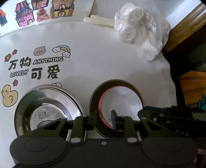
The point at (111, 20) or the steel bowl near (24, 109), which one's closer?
The steel bowl near (24, 109)
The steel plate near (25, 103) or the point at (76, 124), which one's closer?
The point at (76, 124)
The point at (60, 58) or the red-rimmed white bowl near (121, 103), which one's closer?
The red-rimmed white bowl near (121, 103)
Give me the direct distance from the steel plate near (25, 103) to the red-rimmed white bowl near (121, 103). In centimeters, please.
Approx. 20.7 cm
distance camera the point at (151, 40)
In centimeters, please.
Approx. 25.3 cm
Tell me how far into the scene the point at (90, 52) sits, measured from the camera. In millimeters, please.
Approx. 267 mm
